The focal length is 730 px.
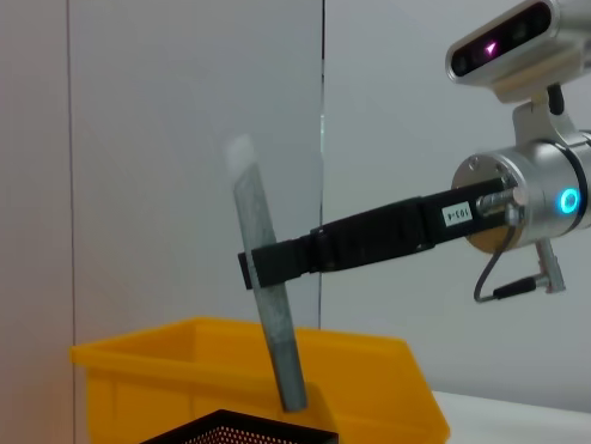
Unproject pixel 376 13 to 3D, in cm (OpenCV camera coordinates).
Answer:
(9.4, -24.3, 86.6)

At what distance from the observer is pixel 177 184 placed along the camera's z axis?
65.3 cm

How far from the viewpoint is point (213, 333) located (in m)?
0.580

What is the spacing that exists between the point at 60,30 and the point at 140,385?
0.264 metres

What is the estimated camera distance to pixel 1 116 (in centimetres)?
49.3

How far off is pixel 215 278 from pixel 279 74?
0.809ft

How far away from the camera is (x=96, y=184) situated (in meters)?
0.568

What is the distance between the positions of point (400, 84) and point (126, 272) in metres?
0.419

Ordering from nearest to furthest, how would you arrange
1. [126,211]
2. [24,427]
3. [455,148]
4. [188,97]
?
[24,427]
[126,211]
[188,97]
[455,148]

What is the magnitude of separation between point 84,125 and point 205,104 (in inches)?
6.13

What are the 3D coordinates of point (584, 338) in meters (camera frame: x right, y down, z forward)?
(0.311, 0.125, 0.782)

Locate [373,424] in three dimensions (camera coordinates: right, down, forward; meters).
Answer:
(0.056, 0.144, 0.515)

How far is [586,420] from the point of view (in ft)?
2.353

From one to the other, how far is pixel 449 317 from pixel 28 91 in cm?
52.7

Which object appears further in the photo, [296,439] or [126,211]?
[126,211]

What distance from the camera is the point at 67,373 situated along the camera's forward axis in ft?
1.786

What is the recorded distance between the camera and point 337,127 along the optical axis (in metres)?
0.887

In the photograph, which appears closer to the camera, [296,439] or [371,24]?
[296,439]

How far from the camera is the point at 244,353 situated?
1.858 ft

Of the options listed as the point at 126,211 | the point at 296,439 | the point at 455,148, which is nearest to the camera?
the point at 296,439

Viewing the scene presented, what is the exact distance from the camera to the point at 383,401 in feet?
1.685

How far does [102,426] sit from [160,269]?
0.602 ft

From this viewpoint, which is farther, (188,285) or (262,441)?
(188,285)
